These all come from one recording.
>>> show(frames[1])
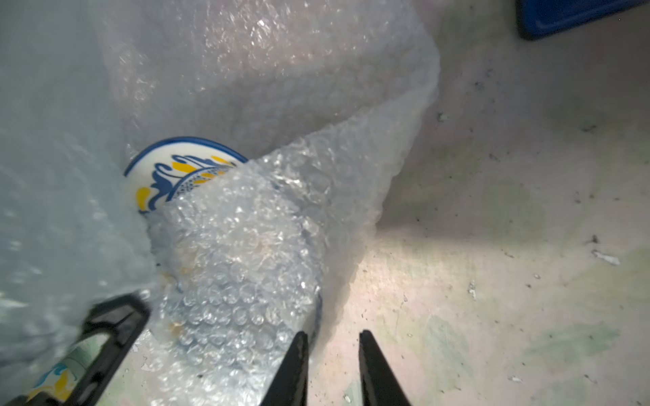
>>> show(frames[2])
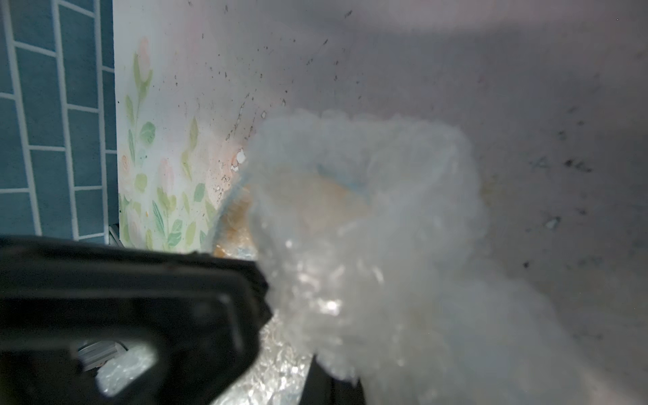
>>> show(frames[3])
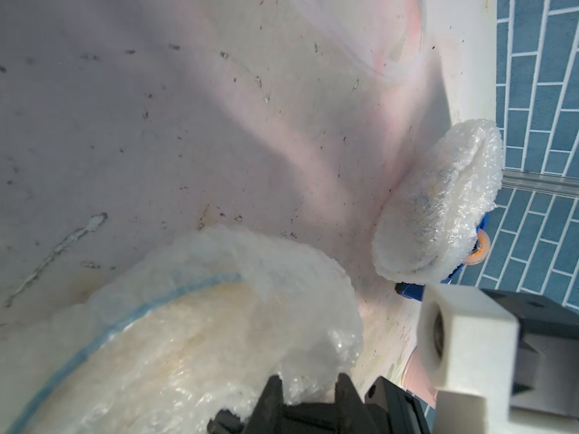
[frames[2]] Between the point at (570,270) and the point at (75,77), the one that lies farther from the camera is the point at (75,77).
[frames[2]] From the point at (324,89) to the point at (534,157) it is 103 millimeters.
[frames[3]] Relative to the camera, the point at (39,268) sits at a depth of 104 millimeters.
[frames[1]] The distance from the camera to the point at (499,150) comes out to 113 millimeters.
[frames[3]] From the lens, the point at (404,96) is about 246 millimeters away.
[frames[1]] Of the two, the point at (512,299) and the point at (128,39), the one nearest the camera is the point at (512,299).
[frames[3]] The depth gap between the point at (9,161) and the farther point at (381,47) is 110 millimeters.
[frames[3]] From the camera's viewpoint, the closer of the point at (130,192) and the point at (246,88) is the point at (130,192).
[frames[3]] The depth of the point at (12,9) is 86 millimeters.
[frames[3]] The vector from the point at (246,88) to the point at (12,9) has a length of 79 millimeters.
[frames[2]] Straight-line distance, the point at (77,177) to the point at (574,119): 585 millimeters.
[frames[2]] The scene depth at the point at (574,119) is 78 millimeters.
